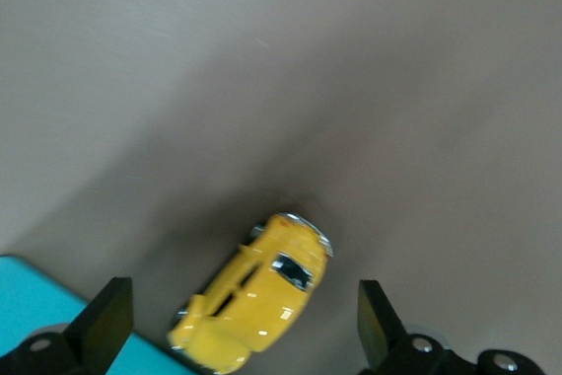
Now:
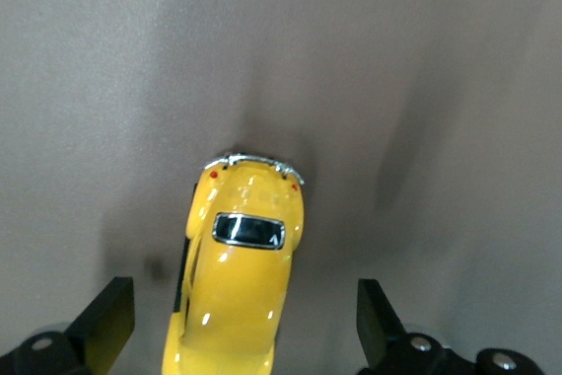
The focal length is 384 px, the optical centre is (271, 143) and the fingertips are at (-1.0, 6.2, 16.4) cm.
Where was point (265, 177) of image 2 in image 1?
[312, 239]
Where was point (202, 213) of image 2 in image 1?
[268, 241]
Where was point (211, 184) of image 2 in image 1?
[279, 228]
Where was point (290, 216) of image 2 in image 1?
[317, 273]
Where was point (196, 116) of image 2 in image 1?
[282, 170]
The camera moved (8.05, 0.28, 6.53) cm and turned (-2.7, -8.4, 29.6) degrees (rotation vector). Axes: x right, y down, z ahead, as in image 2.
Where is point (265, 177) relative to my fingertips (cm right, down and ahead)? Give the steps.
In image 1: (312, 239)
Lens distortion: small
With the camera's turn undone = (312, 239) rotated by (2.7, 8.4, -29.6) degrees = (406, 176)
Disparity in x = 406 - 265 = 141 px
Pixels from centre = 406 - 271 = 135 px
Depth = (focal length * move right - pixels from centre * move ahead) / disparity = (384 * 8.05 - 135 * 6.53) / 141 = (3091.2 - 881.55) / 141 = 2209.65 / 141 = 15.7 cm
Right of the camera = (x - centre x) * depth / focal length = (265 - 271) * 15.7 / 384 = -0.2 cm
Down from the camera = (y - centre y) * depth / focal length = (177 - 143) * 15.7 / 384 = 1.4 cm
From the fingertips = (right, down, depth) - fingertips = (-0.2, 1.4, 15.7) - (-1.0, 6.2, 16.4) = (0.8, -4.8, -0.7) cm
Is that point where the fingertips would close? no
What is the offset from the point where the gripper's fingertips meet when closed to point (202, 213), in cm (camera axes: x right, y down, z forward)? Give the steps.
In image 1: (268, 241)
Lens distortion: small
With the camera's turn undone = (268, 241) rotated by (2.7, 8.4, -29.6) degrees = (367, 199)
Disparity in x = 367 - 202 = 165 px
Pixels from centre = 367 - 271 = 96 px
Depth = (focal length * move right - pixels from centre * move ahead) / disparity = (384 * 8.05 - 96 * 6.53) / 165 = (3091.2 - 626.88) / 165 = 2464.32 / 165 = 14.9 cm
Right of the camera = (x - centre x) * depth / focal length = (202 - 271) * 14.9 / 384 = -2.7 cm
Down from the camera = (y - centre y) * depth / focal length = (213 - 143) * 14.9 / 384 = 2.7 cm
From the fingertips = (right, down, depth) - fingertips = (-2.7, 2.7, 14.9) - (-1.0, 6.2, 16.4) = (-1.7, -3.5, -1.5) cm
Is that point where the fingertips would close? no
